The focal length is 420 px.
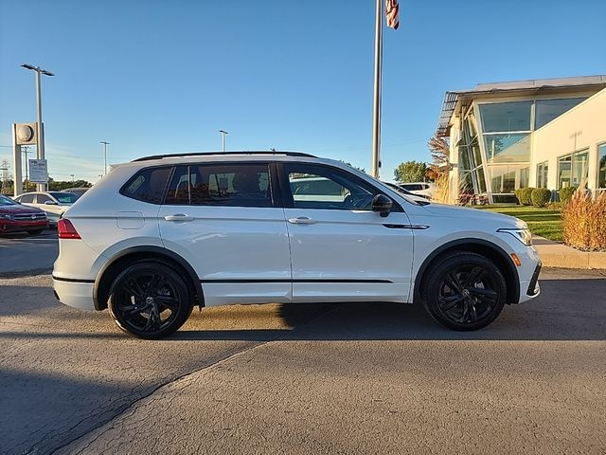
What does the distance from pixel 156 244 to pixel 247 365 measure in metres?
1.53

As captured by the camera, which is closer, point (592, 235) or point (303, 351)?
point (303, 351)

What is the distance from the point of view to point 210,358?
3.83 metres

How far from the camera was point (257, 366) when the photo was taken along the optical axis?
12.0 feet

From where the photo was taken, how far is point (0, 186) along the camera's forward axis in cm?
6431

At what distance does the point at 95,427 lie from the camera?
276cm

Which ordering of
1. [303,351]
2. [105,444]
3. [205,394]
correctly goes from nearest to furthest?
[105,444]
[205,394]
[303,351]

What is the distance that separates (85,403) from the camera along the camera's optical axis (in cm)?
308

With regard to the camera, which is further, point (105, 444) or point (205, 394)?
point (205, 394)

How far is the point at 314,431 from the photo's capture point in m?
2.69

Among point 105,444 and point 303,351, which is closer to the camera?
point 105,444

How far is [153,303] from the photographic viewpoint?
426cm

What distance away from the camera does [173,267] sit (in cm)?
426

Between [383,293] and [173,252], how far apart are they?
220cm

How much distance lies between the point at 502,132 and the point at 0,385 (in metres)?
29.4

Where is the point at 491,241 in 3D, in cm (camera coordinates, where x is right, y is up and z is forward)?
(196, -14, 432)

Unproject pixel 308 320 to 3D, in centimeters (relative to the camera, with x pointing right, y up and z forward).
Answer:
(6, -109, 485)

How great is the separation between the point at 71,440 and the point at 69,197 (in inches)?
714

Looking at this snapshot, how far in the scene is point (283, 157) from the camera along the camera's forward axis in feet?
14.7

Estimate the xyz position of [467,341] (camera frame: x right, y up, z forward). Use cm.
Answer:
(164, -114, 414)

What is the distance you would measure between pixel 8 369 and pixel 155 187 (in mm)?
2086

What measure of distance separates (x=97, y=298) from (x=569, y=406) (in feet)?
13.9

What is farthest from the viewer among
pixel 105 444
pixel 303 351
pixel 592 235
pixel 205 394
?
pixel 592 235
